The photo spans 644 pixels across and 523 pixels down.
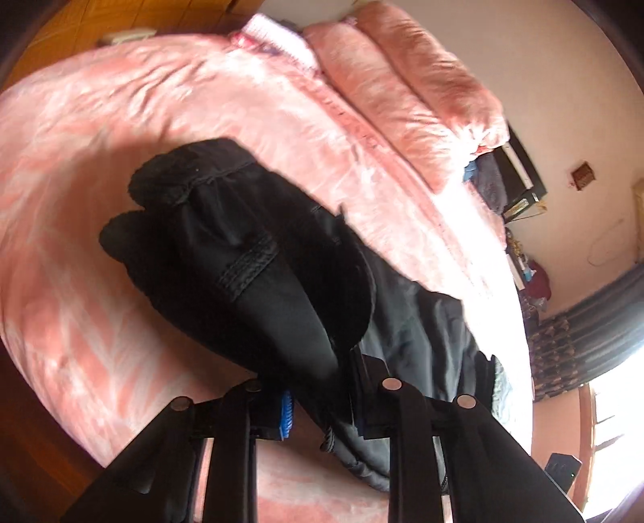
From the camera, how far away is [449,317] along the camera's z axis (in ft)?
0.875

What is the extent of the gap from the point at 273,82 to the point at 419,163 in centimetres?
41.8

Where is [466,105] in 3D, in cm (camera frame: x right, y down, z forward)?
(38.5, -44.2, 45.2)

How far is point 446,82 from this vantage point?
0.446 meters

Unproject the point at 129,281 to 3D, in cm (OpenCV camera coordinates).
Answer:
(-12.3, 0.5, 12.4)

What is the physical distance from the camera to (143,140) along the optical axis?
167 millimetres

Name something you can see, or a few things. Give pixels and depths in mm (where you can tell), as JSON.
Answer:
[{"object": "pink quilt", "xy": [402, 93], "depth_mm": 502}, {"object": "dark curtain", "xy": [583, 322]}]

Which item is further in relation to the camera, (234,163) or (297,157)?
(297,157)

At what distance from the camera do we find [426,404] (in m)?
0.066

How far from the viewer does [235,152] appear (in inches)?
6.88

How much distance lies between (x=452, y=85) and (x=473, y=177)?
106.5cm

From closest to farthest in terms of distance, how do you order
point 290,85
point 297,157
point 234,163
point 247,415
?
1. point 247,415
2. point 234,163
3. point 297,157
4. point 290,85

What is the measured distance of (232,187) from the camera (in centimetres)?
15.5

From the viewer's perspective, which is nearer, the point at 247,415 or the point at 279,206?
the point at 247,415

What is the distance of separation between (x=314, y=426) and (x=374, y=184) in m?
0.367

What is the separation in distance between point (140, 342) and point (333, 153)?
36.4 centimetres

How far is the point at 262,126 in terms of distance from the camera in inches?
10.96

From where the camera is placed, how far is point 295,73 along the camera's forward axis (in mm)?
464
